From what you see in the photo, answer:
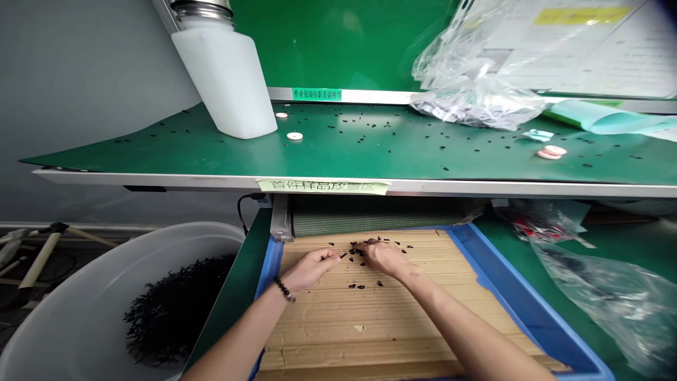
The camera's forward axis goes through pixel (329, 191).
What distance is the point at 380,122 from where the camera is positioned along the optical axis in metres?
0.26

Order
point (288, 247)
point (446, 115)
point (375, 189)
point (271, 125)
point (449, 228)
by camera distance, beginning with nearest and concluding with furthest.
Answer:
point (375, 189) < point (271, 125) < point (446, 115) < point (288, 247) < point (449, 228)

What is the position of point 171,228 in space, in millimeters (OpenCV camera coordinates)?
(-680, 212, 726)

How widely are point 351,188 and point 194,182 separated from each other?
0.430 feet

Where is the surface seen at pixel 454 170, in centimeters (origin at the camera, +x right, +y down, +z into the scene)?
(11.3, -2.5, 15.1)

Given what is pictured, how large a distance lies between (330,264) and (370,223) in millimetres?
148

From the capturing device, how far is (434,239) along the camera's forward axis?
0.51 metres

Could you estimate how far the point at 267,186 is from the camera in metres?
0.14

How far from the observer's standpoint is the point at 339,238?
498 mm

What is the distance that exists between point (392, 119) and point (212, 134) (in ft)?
0.86

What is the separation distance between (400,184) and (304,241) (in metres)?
0.42

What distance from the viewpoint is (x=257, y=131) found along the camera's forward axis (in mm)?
191

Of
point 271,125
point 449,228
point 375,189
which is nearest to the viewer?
point 375,189

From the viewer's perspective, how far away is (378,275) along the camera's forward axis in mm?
418

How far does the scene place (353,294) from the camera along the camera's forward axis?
1.240ft

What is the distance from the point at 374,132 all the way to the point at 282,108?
19.7cm

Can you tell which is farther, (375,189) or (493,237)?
(493,237)

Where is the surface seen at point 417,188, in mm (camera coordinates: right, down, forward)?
(77, -4, 145)

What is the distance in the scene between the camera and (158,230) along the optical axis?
2.354 feet

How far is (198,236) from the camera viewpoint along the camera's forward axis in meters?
0.81

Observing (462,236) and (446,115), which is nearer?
(446,115)

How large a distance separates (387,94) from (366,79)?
559 mm
